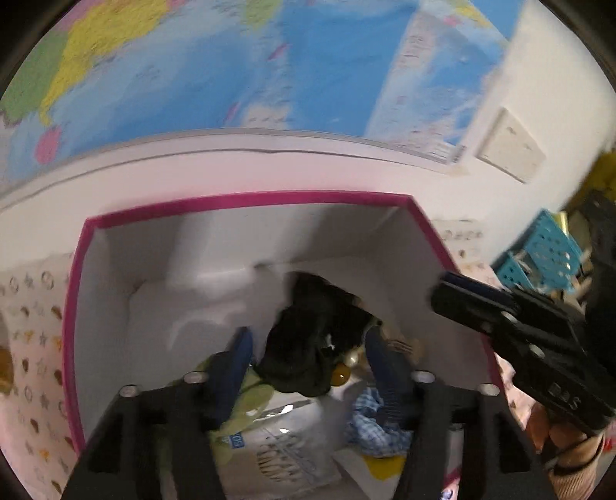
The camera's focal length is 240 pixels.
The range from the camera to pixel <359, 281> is 0.270 m.
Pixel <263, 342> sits 0.209 m from the camera.
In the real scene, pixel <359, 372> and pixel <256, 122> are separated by 0.234 m, point to point.
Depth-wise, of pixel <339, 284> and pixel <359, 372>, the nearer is pixel <359, 372>.
